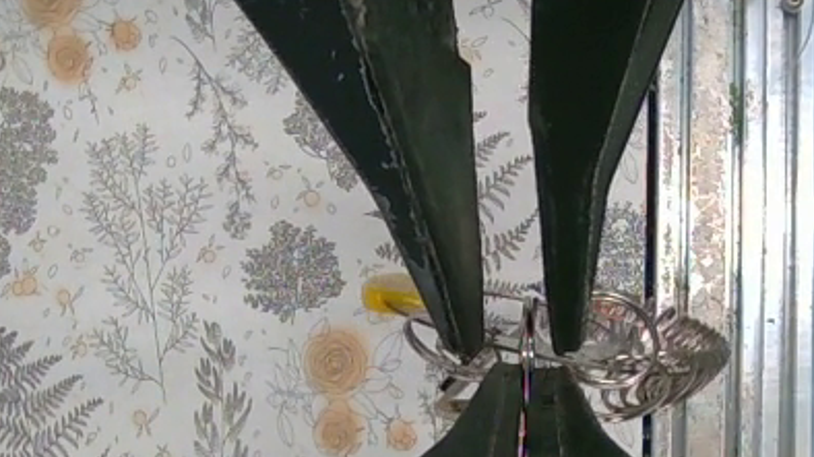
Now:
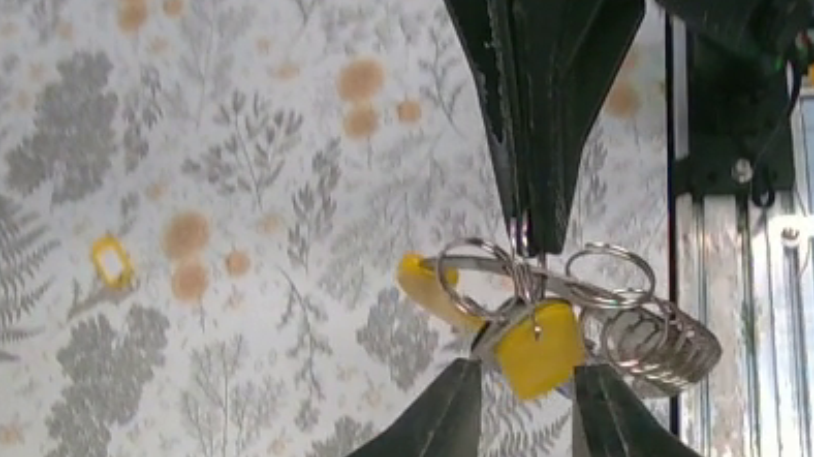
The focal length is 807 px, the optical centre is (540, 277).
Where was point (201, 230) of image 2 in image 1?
out of view
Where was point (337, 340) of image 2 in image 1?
[262, 130]
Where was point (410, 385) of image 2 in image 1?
[353, 186]
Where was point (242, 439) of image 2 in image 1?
[166, 247]
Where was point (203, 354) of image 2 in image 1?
[102, 148]
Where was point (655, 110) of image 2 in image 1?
out of view
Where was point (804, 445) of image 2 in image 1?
[789, 248]
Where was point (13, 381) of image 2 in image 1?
out of view
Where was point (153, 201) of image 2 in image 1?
out of view
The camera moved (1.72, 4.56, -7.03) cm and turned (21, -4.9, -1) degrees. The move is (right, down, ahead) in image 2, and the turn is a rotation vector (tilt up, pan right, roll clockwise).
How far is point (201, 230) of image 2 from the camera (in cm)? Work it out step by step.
In image 1: out of view, so can't triangulate
Estimated depth ≈ 61.4 cm
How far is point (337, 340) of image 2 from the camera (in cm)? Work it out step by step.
In image 1: (262, 130)
Lens distortion: small
Without the rotation = (262, 130) rotated by (-21, 4.9, 1) degrees = (338, 425)
Disparity in y = 425 − 340 = 85 px
Pixels from centre = 425 − 277 = 148 px
Depth = (focal length × move down − pixels from centre × move ahead) / disparity = (807 × 4.56 − 148 × (-7.03)) / 85 = (3679.92 − (-1040.44)) / 85 = 4720.36 / 85 = 55.5 cm
